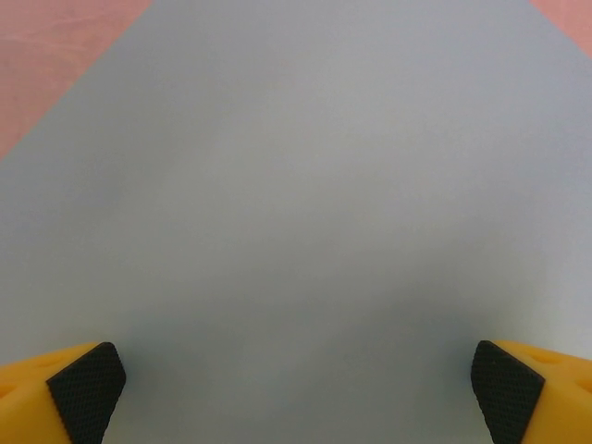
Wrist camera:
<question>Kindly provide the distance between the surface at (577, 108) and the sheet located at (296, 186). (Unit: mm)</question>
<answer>77</answer>
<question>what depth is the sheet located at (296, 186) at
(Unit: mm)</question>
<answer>94</answer>
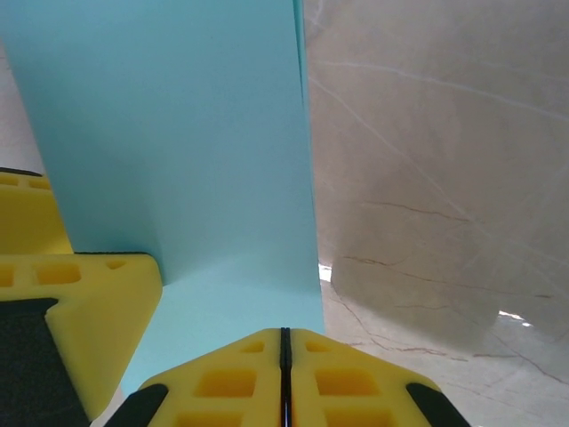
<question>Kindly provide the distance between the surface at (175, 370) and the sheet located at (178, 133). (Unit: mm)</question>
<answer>60</answer>
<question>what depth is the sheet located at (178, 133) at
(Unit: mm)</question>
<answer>96</answer>
